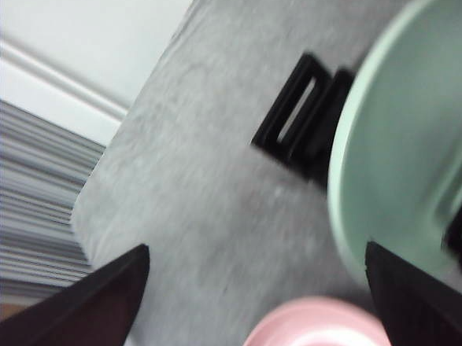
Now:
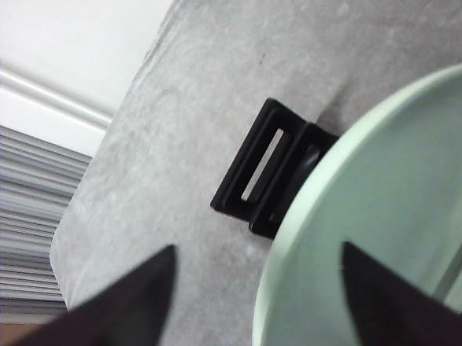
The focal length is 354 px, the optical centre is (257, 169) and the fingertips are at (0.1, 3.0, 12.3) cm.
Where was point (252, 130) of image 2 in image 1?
[290, 79]
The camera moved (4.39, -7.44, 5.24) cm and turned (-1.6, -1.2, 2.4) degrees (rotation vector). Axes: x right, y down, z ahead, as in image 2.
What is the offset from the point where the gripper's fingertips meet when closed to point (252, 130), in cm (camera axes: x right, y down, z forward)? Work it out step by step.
Same point in image 1: (290, 79)
Lens distortion: small
Corrected for the turn = (290, 79) rotated by (1.6, 1.2, -2.4) degrees = (294, 67)
Parallax in y = 67 − 130 = -63 px
Pixels from centre = 67 − 169 = -102 px
Depth = (focal length × move down − pixels from centre × move ahead) ÷ parallax = (354 × (-7.44) − (-102) × 5.24) ÷ (-63) = (-2633.76 − (-534.48)) ÷ (-63) = -2099.28 ÷ (-63) = 33.3 cm
Right of the camera = (x − centre x) × depth ÷ focal length = (252 − 257) × 33.3 ÷ 354 = -0.5 cm
Down from the camera = (y − centre y) × depth ÷ focal length = (130 − 169) × 33.3 ÷ 354 = -3.7 cm
From the fingertips = (right, down, depth) − fingertips = (-0.5, -3.7, 33.3) − (0.1, 3.0, 12.3) = (-0.6, -6.7, 21.0) cm
Between the fingers? no
